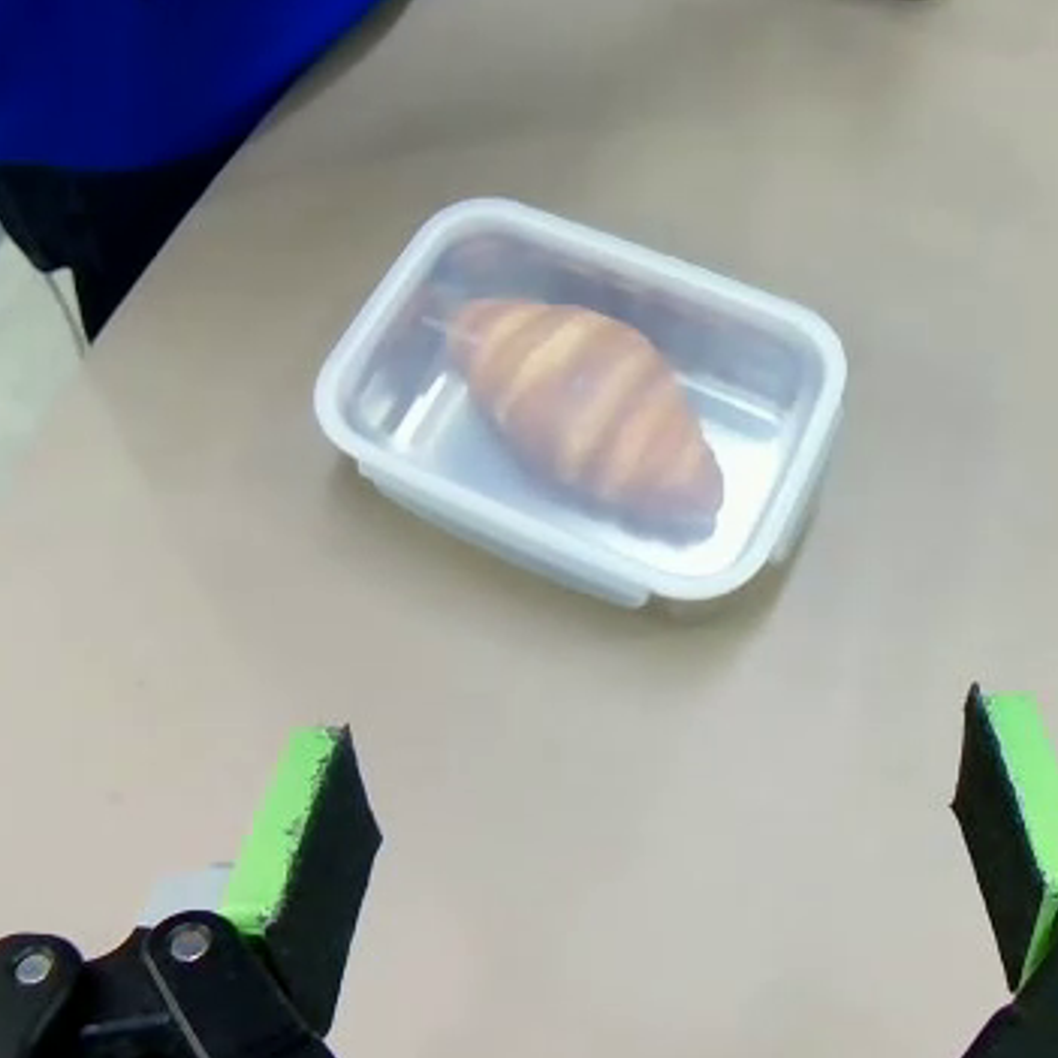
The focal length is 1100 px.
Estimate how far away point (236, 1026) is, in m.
0.08
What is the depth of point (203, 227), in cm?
54.0
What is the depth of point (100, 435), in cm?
48.1
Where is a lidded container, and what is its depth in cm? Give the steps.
Position in the image: (583, 405)
Endpoints: (350, 324), (812, 492)
Apparent size = sqrt((812 - 350)^2 + (492 - 324)^2) = 492 px
Physical size: about 19.5 cm
Depth = focal length * physical size / apparent size = 1100 * 19.5 / 492 = 43.6 cm
